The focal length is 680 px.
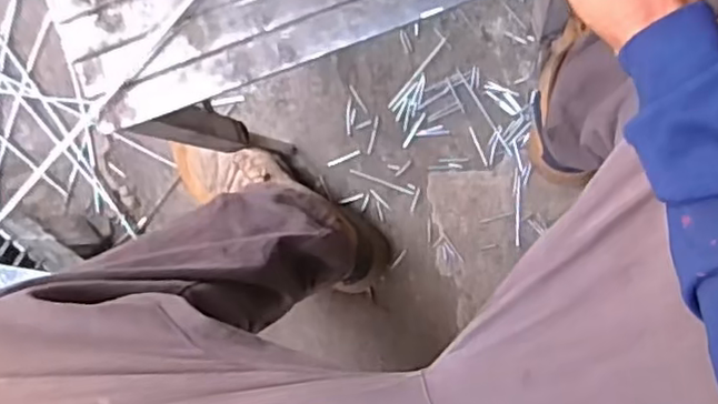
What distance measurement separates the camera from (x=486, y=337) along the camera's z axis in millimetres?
406

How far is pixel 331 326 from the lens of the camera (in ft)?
2.840

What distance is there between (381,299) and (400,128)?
0.215 m

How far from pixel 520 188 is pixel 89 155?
0.534 m

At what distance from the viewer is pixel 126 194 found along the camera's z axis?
0.923 metres

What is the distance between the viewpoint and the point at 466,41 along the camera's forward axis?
0.841 meters

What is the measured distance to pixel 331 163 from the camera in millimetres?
874

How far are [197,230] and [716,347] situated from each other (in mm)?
490

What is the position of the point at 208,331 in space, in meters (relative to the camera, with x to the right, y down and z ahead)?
(-0.100, 0.091, 0.481)

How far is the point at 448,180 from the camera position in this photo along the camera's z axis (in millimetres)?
842

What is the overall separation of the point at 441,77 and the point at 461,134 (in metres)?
0.073

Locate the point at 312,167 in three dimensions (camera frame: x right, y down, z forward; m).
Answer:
(-0.050, -0.039, 0.875)

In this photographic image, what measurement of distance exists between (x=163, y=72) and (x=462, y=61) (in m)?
0.443

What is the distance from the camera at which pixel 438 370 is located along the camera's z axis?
1.357ft

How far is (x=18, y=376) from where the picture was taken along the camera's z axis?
41.4 cm

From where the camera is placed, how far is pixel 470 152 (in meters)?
0.839

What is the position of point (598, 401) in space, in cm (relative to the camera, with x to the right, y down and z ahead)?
(14.0, 11.6, 36.6)

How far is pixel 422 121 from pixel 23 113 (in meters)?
0.496
